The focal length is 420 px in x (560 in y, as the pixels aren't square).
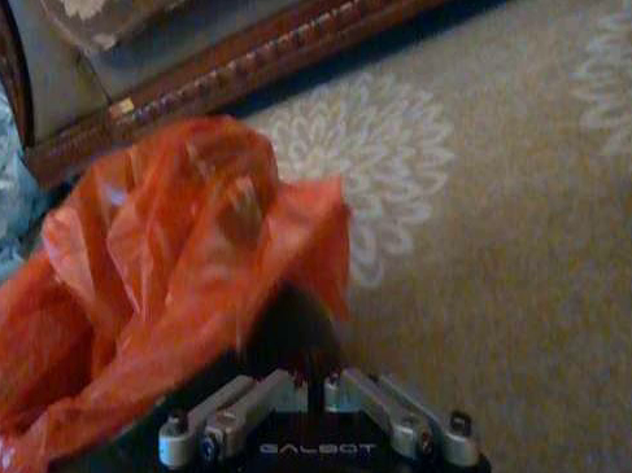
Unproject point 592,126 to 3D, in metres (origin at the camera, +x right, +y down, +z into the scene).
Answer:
(0.346, -0.104, 0.556)

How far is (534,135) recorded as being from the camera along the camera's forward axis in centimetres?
58.6

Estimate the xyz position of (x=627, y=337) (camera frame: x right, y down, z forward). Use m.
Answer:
(0.283, 0.069, 0.409)

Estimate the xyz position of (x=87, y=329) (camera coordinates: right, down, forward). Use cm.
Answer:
(-16.5, 5.1, 29.2)

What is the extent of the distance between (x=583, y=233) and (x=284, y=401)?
0.438 metres

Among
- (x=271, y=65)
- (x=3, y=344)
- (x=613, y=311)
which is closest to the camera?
(x=3, y=344)

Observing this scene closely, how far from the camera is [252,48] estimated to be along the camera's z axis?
0.766m

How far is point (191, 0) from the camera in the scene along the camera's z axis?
723 millimetres

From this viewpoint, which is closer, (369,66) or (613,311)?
(613,311)

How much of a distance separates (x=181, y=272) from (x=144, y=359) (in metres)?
0.043

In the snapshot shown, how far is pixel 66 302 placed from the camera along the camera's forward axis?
0.958 ft

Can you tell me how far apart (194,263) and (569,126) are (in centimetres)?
52.8

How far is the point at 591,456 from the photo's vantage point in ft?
1.213

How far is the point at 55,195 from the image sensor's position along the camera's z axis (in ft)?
3.528

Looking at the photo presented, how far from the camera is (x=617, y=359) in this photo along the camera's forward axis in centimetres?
40.3

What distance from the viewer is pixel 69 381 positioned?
283mm

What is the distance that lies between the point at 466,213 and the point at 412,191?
0.085 m

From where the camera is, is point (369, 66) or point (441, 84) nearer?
point (441, 84)

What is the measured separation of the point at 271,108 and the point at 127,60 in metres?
0.299

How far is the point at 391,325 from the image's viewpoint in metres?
0.508

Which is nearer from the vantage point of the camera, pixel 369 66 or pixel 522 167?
pixel 522 167

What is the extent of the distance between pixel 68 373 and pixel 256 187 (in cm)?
16.6

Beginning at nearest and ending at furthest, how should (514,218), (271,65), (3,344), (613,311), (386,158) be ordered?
1. (3,344)
2. (613,311)
3. (514,218)
4. (386,158)
5. (271,65)
